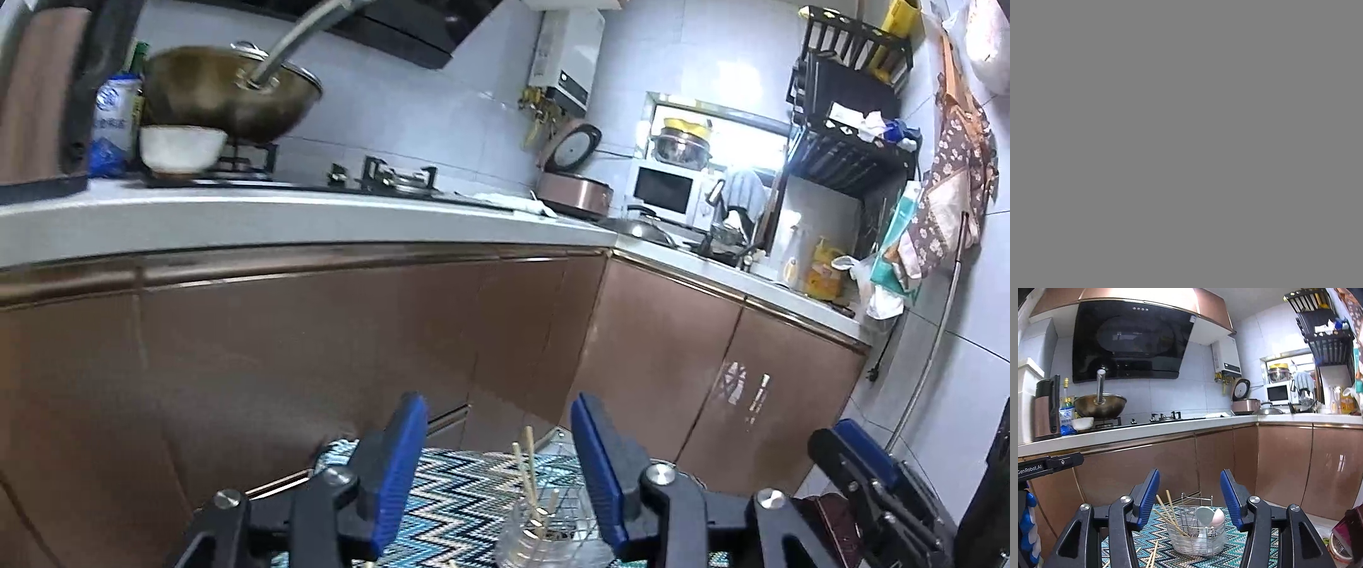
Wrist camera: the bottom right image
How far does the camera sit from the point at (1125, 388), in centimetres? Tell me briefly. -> Looking through the camera, the point at (1125, 388) is about 103.4 centimetres away.
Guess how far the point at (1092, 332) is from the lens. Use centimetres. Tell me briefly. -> The point at (1092, 332) has a depth from the camera of 60.0 centimetres.
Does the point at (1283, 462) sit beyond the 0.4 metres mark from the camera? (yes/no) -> yes
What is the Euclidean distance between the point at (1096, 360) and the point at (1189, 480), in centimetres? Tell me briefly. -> The point at (1096, 360) and the point at (1189, 480) are 97.8 centimetres apart.
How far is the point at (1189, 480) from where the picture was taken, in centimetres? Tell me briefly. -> The point at (1189, 480) is at a depth of 69.2 centimetres.
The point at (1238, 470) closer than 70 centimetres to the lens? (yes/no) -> no
